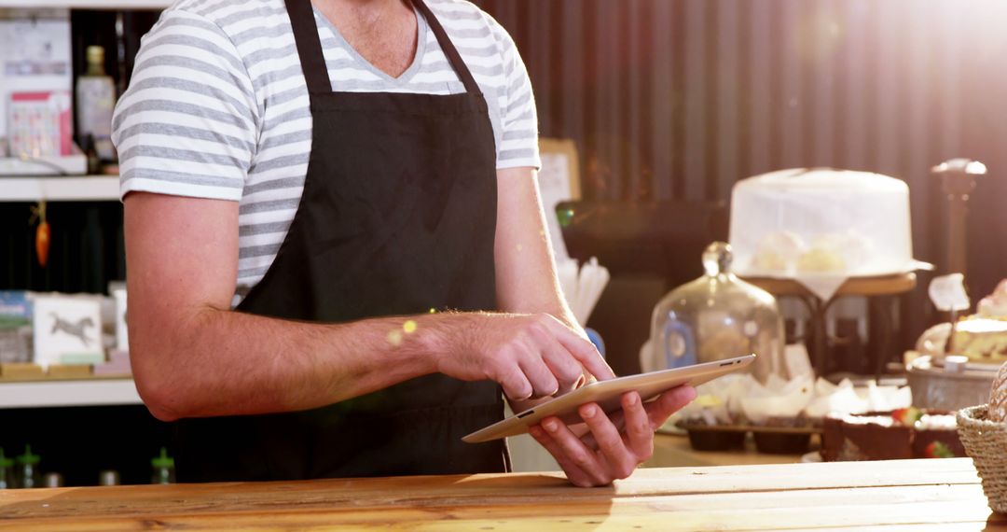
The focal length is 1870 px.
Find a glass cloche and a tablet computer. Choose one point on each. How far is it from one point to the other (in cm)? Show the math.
Glass cloche: at (718, 320), depth: about 262.5 cm
Tablet computer: at (608, 395), depth: about 166.3 cm
Offset in the image plane: about 21.2 cm
Depth offset = 262.5 - 166.3 = 96.2 cm
Total distance = sqrt(offset in the image plane^2 + depth offset^2) = sqrt(21.2^2 + 96.2^2) = 98.5 cm
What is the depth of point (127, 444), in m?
3.18
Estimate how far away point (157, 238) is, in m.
1.74
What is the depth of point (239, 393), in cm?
175.4
